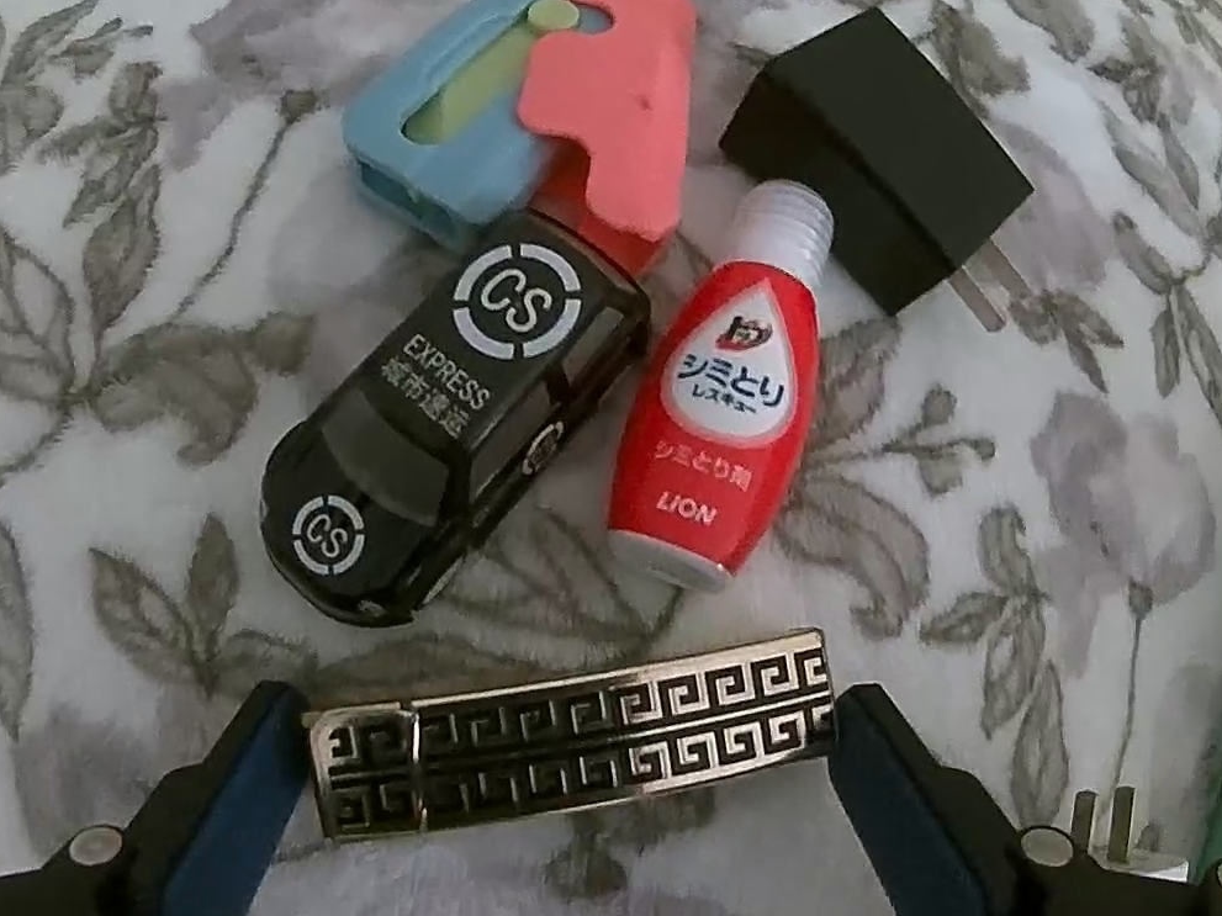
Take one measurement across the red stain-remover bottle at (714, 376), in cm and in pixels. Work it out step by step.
True span ≈ 2.6 cm
Edge pixels: (654, 356), (811, 408)
Span in pixels = √((811 − 654)² + (408 − 356)²) = 165 px
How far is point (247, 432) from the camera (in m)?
0.119
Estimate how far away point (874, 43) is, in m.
0.118
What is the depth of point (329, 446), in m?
0.104
